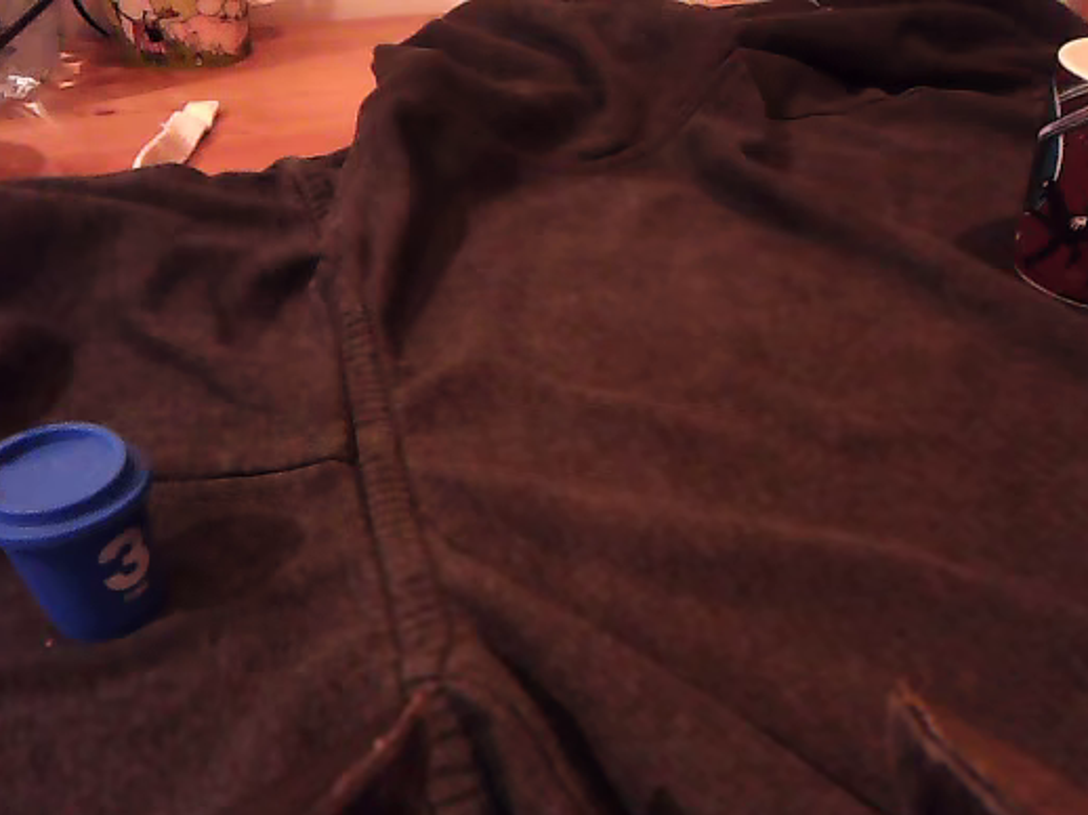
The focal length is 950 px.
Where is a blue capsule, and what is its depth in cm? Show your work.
Pixel: (66, 526)
Endpoints: (7, 439), (156, 607)
Size in pixels = √((156 - 7)² + (607 - 439)²) = 225 px
True size ≈ 4.8 cm
Depth = focal length × true size / size in pixels = 950 × 4.8 / 225 = 20.3 cm
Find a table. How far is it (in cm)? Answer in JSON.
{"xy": [276, 110], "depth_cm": 48.2}
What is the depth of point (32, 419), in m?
0.28
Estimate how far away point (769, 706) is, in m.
0.21
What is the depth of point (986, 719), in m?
0.21
